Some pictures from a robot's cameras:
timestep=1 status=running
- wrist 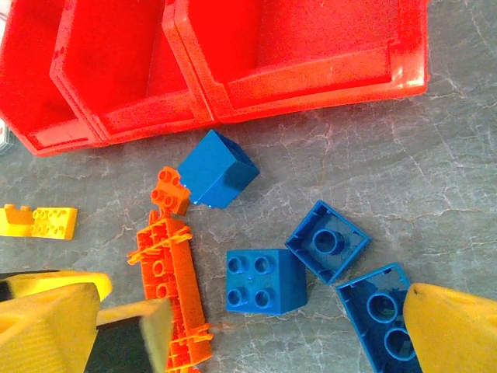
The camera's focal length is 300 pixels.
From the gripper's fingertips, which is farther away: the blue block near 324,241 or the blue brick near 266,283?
The blue block
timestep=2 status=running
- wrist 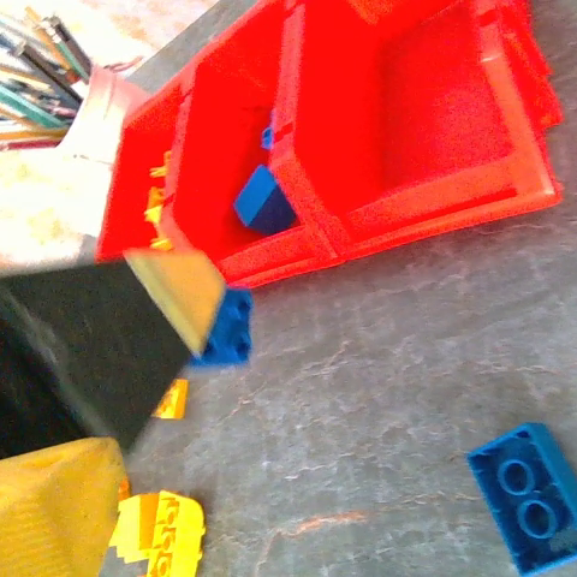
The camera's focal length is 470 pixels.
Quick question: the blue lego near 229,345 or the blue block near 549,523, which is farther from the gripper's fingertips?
The blue block
